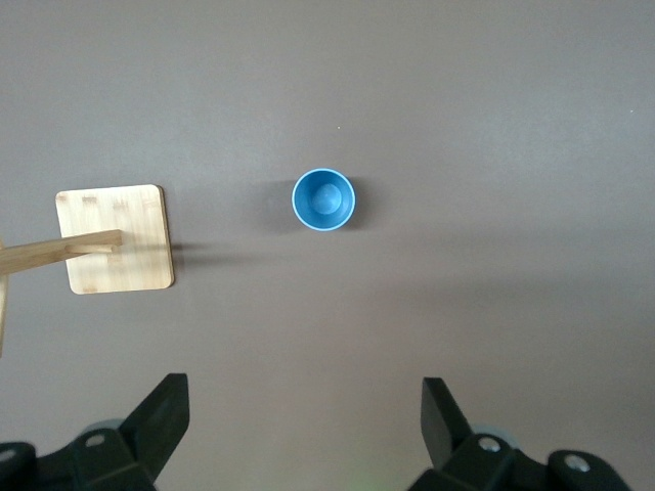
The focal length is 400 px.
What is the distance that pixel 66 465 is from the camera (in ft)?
0.33

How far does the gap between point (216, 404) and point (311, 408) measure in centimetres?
15.7

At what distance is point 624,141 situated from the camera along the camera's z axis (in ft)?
1.93

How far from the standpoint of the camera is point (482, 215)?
0.60m

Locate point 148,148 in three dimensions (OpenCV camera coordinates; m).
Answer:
(-0.273, -0.152, 0.592)

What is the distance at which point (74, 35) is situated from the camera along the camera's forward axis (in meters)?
0.57

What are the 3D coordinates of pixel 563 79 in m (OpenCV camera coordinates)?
(0.341, -0.250, 0.576)

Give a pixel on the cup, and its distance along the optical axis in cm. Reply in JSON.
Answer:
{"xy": [323, 199], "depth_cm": 59.2}

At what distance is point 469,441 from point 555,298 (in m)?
0.60

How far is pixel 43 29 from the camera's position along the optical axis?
0.57 metres

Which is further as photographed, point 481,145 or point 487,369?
point 487,369

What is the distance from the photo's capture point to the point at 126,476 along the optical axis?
87 millimetres

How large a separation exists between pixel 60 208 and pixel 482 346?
688 mm

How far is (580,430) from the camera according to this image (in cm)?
65.3

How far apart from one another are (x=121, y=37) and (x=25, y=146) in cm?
22.0

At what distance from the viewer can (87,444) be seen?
4.09 inches
